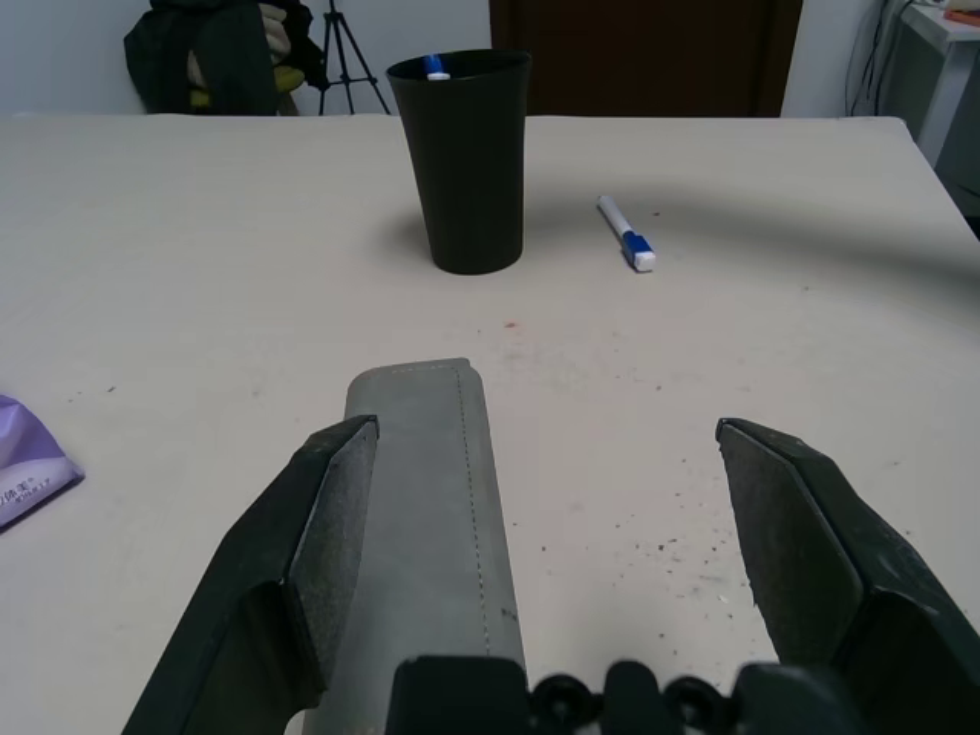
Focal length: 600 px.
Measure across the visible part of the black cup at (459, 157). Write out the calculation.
True span ~ 13.3 cm
Edge pixels: (459, 52), (459, 273)
Span in pixels = 273 - 52 = 221 px
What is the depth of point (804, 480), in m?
0.090
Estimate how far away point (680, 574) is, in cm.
19.4
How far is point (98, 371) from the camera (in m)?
0.320
